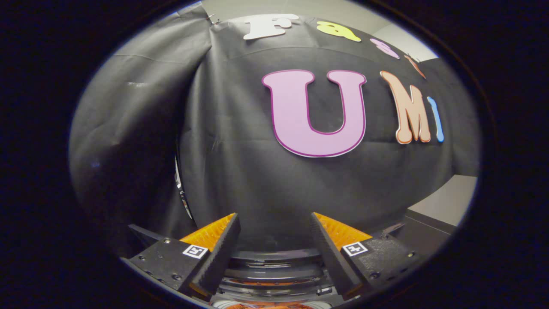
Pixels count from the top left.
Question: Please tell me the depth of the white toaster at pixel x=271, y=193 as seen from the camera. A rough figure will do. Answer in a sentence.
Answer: No white toaster in view, so I can't say.

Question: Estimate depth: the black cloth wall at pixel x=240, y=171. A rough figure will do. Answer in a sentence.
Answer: The estimated depth of the black cloth wall at pixel x=240, y=171 from the camera is 369 mm.

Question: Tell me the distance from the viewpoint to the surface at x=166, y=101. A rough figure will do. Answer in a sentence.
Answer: The distance from the camera to the surface at x=166, y=101 is 206 mm.

